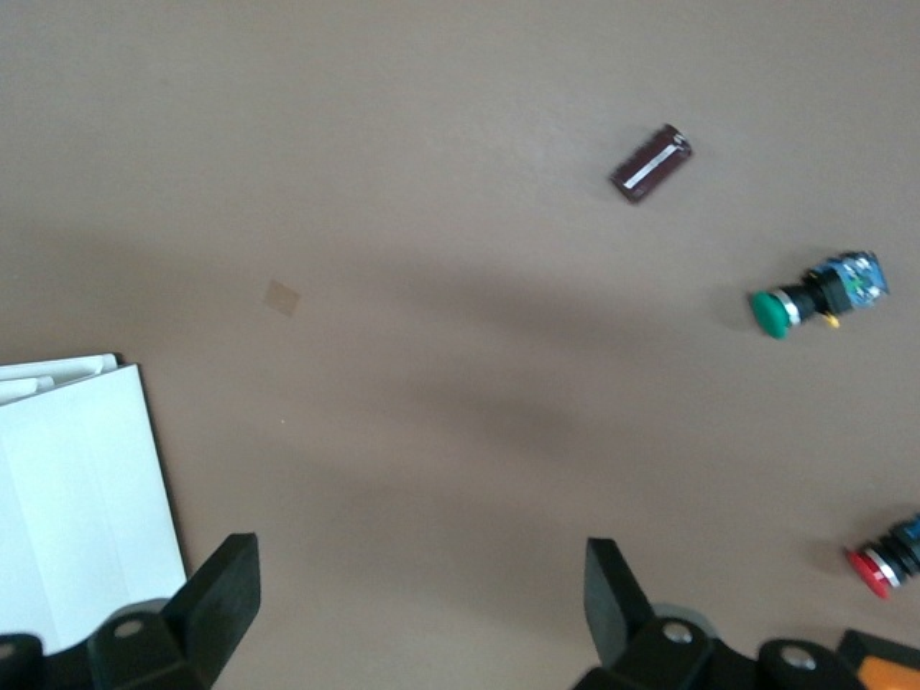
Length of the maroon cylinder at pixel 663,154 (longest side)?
5 cm

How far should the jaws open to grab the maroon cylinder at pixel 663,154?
3 cm

